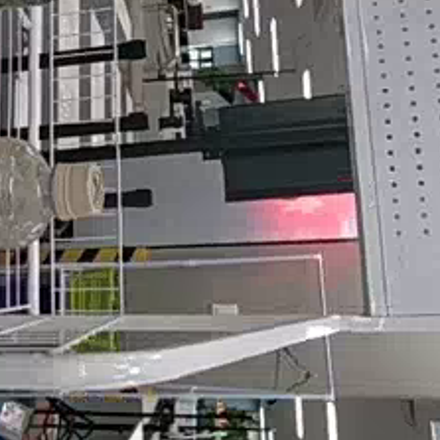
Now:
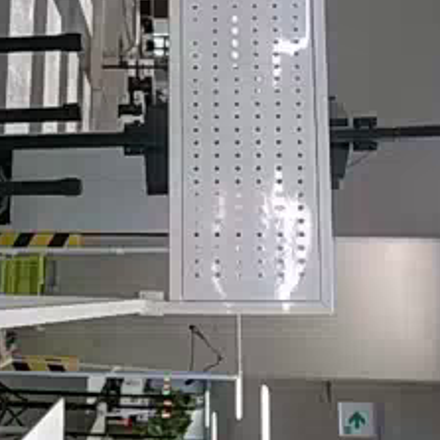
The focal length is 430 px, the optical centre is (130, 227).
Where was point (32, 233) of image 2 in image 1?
[97, 249]
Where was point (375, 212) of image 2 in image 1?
out of view
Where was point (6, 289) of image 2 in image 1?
[77, 306]
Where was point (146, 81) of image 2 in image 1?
[186, 93]
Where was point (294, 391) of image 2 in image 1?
[372, 409]
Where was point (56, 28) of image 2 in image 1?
[99, 42]
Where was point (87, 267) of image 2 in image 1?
[155, 281]
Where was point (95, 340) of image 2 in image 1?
hidden
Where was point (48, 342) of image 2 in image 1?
hidden
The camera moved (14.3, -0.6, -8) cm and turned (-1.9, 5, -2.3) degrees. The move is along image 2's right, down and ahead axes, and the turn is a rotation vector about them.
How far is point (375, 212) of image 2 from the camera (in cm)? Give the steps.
In image 1: out of view, so can't triangulate
Depth ≈ 276.2 cm
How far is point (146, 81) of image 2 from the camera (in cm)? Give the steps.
In image 1: (186, 93)
Lens distortion: small
Corrected for the turn = (186, 93) rotated by (1.9, -5, 2.3) degrees = (154, 80)
Shift in x = 154 - 146 = 8 px, too small to triangulate
Depth ≈ 868.5 cm
